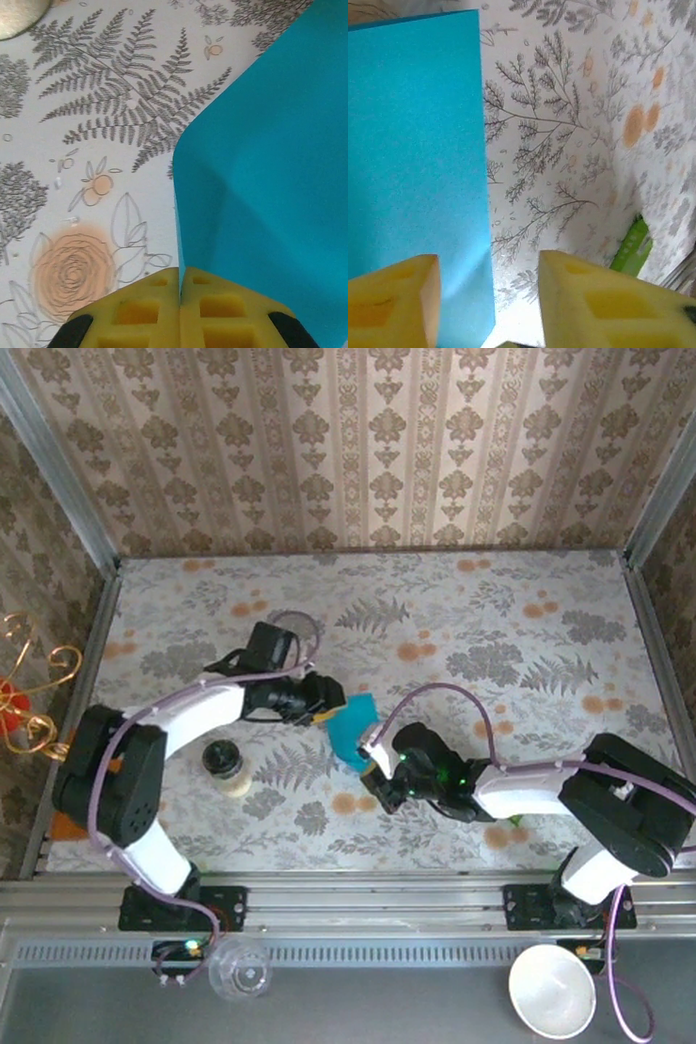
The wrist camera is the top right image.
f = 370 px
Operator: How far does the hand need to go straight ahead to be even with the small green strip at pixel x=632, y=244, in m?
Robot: 0.219 meters in the pointing direction.
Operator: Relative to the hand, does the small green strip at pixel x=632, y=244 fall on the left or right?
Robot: Hmm, right.
